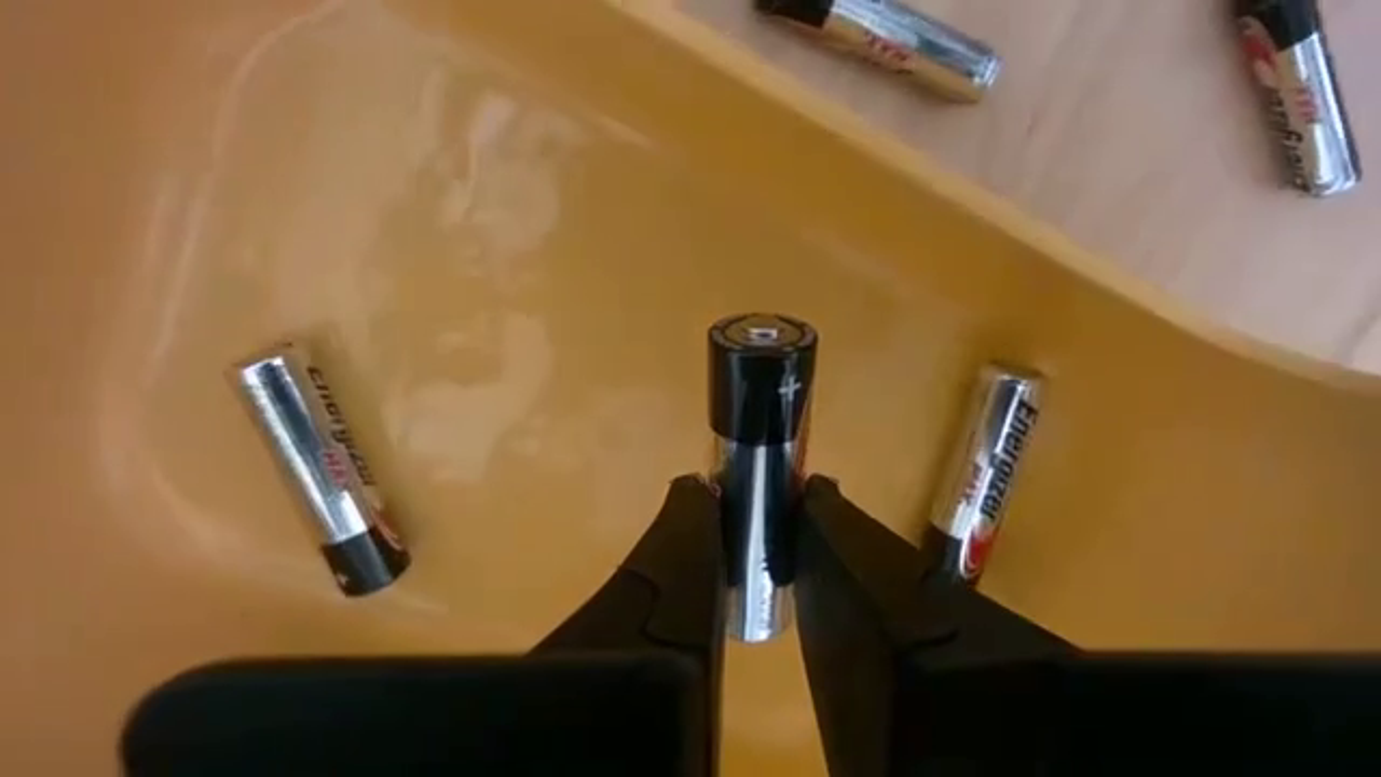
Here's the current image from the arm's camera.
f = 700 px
Prompt: If something were placed exactly halfway between the thinner battery located at column 1004, row 409 and the silver cylindrical battery located at column 760, row 342, would it appear to the left of the thinner battery located at column 1004, row 409?
Response: yes

Prompt: If a flash went off at the camera, which object would its light reach last, the thinner battery located at column 1004, row 409 or the silver cylindrical battery located at column 760, row 342?
Response: the thinner battery

Prompt: To push the yellow tray located at column 477, row 191 out of the shot without it ever being centred, should the camera turn right or left?
Response: right

Prompt: When shrinking the frame from the left edge only, which survives the crop longest, the silver cylindrical battery located at column 760, row 342 or the thinner battery located at column 1004, row 409?
Response: the thinner battery

